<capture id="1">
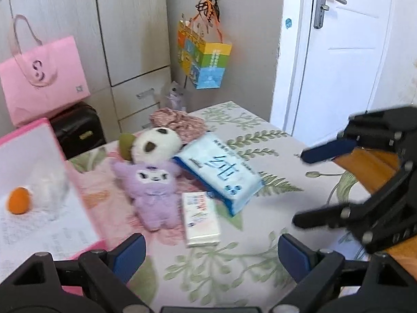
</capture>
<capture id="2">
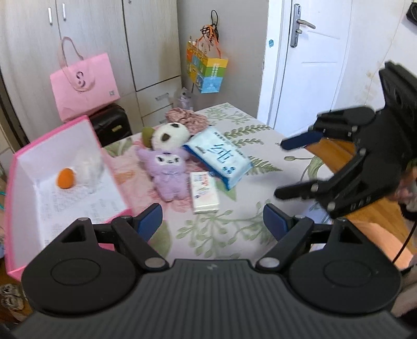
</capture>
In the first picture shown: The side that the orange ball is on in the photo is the left.
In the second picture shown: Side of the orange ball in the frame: left.
